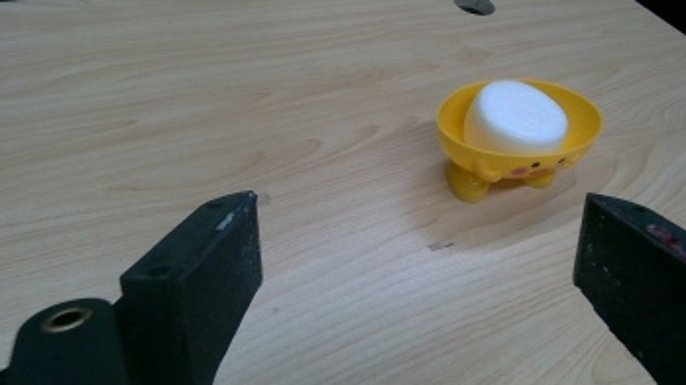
1. What's the distance between the round white soap bar at column 514, row 120 and the yellow bowl at column 480, row 167?
That's roughly 3.7 centimetres.
2. How wide is the round white soap bar from the gripper's point of view?
Probably around 6.4 centimetres.
3. Work out how far the yellow bowl is from the camera's viewpoint.
It's roughly 27.2 centimetres from the lens.
